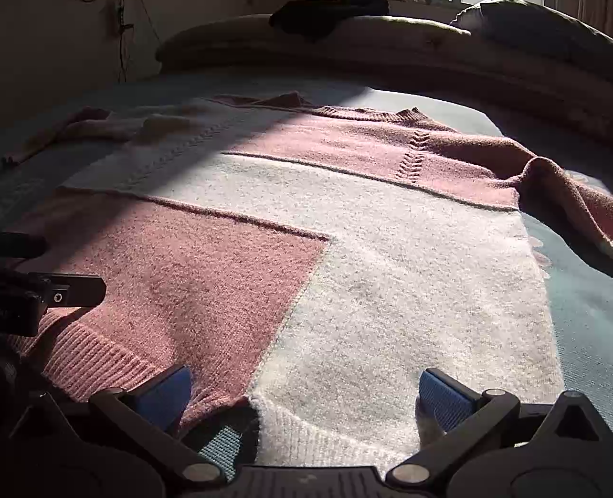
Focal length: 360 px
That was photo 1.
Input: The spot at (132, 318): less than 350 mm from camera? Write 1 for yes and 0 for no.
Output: 1
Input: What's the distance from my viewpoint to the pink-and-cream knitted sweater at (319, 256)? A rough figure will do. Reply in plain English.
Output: I'd estimate 214 mm.
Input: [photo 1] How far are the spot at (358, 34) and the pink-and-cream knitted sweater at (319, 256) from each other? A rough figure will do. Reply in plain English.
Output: ~945 mm
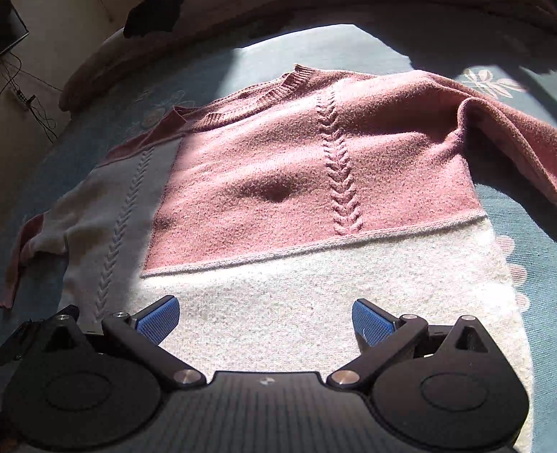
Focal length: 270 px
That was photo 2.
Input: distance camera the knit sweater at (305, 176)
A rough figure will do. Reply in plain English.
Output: Roughly 217 mm.
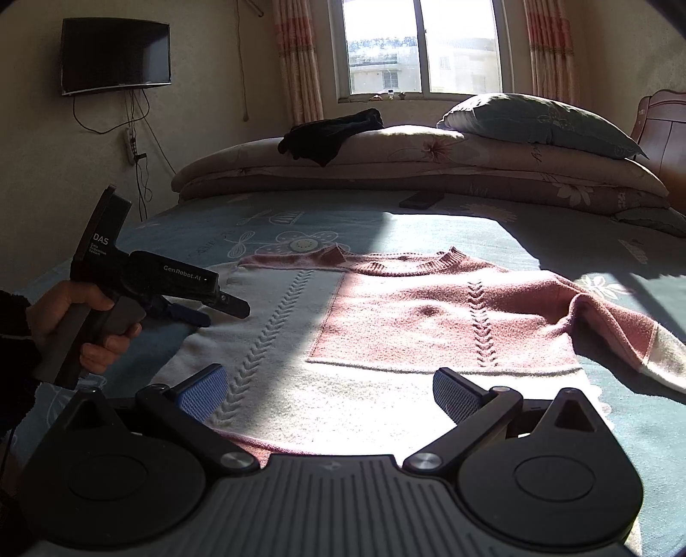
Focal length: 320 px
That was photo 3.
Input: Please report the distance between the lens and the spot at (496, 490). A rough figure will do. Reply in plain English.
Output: Close to 44 mm.
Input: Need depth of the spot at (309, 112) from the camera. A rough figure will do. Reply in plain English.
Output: It's roughly 2252 mm from the lens.
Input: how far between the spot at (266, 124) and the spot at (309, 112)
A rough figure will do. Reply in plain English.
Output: Close to 390 mm.
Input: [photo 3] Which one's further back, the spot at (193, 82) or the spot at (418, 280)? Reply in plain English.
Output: The spot at (193, 82) is the farther one.
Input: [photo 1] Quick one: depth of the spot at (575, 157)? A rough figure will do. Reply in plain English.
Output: I'd estimate 497 mm.
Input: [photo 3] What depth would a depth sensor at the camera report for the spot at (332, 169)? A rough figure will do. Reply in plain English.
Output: 976 mm from the camera.
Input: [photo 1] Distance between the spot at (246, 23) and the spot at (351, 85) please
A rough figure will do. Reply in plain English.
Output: The distance is about 545 mm.
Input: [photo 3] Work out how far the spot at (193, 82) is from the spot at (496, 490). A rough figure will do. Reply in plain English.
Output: Around 2349 mm.
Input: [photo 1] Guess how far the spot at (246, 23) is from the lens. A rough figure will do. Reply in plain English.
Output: 1001 mm, roughly.
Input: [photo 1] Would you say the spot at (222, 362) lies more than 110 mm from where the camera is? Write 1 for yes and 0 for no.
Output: 1
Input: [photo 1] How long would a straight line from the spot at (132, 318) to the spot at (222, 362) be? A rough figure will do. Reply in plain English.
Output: Roughly 61 mm in a straight line.
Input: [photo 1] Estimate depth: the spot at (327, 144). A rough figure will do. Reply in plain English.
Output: I'd estimate 373 mm.
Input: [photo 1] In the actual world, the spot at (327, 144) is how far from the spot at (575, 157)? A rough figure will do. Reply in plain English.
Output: Roughly 484 mm in a straight line.
